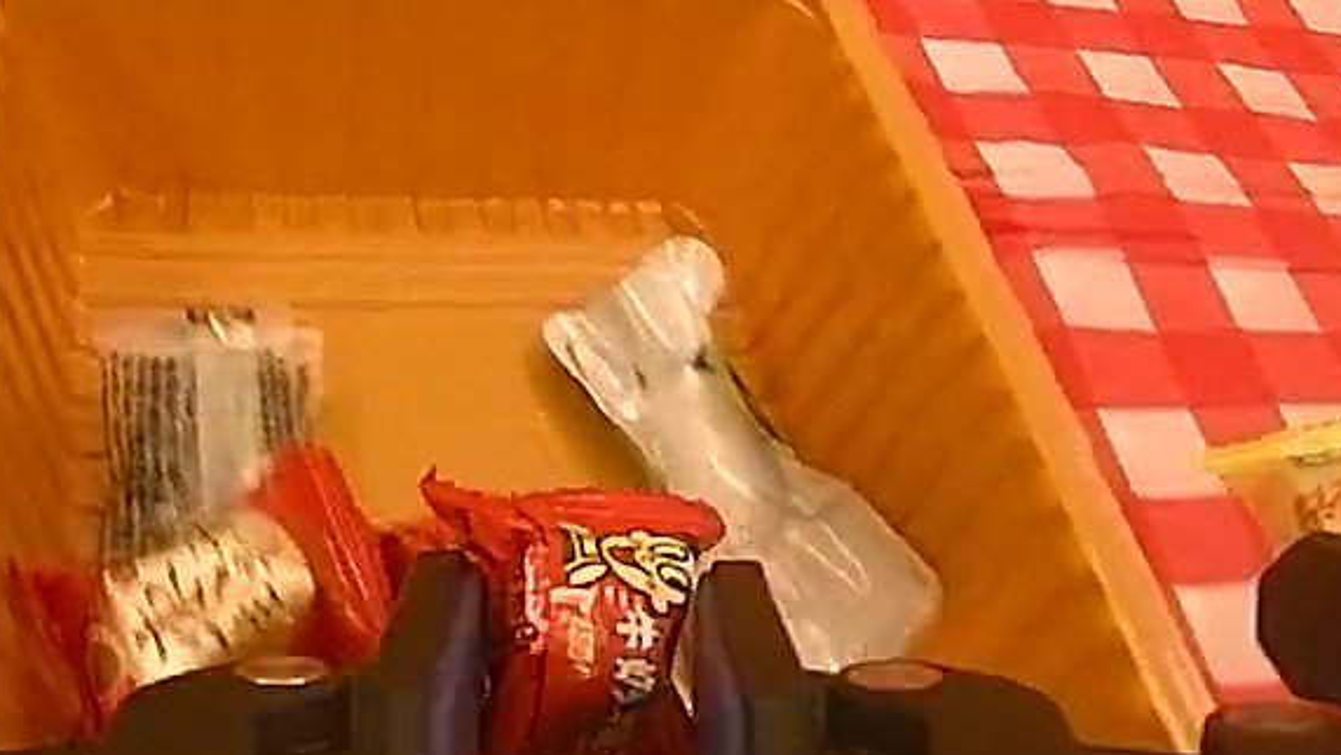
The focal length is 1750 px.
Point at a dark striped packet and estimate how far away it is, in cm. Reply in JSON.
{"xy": [200, 390], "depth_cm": 35.0}
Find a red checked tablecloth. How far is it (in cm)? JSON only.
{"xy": [1231, 97], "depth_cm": 56.2}
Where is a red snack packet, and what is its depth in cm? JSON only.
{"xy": [587, 648], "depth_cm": 13.7}
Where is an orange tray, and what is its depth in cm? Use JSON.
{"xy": [411, 3], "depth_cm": 42.1}
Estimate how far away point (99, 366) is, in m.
0.36
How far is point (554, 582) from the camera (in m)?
0.14
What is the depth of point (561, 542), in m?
0.14
